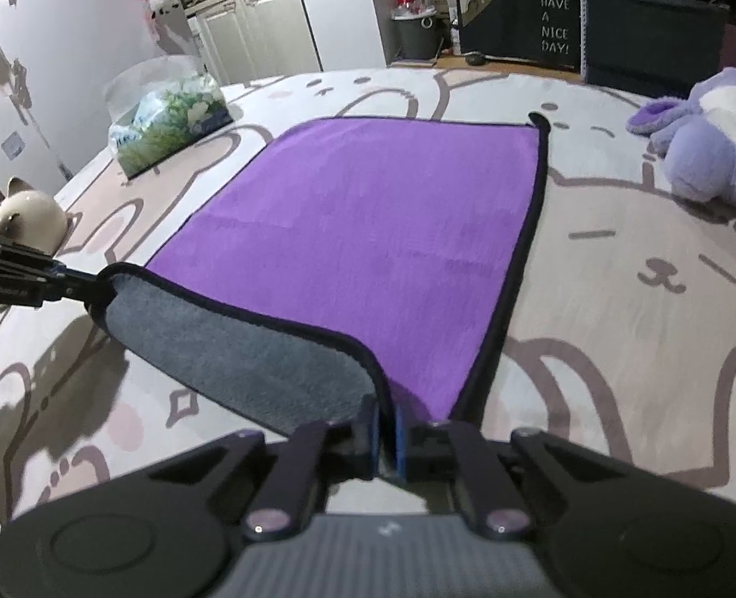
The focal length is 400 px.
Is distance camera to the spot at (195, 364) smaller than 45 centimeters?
yes
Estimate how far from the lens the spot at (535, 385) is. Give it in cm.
19.1 centimeters
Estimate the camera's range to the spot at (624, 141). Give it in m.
0.312 meters
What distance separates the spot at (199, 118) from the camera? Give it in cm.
48.7 centimeters
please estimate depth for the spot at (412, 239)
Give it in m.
0.272 meters
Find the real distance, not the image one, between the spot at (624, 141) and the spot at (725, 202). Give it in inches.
4.6 inches
